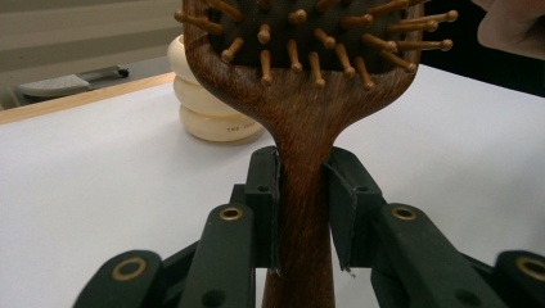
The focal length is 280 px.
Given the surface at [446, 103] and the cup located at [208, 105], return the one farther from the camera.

The surface at [446, 103].

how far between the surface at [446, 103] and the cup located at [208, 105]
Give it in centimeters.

~33.6 centimeters.

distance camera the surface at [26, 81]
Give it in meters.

~1.129 meters.

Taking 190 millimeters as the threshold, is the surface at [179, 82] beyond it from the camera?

Yes.

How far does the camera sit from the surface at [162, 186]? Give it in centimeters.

~25.2 centimeters.

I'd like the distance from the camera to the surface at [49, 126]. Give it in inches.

~13.0 inches.

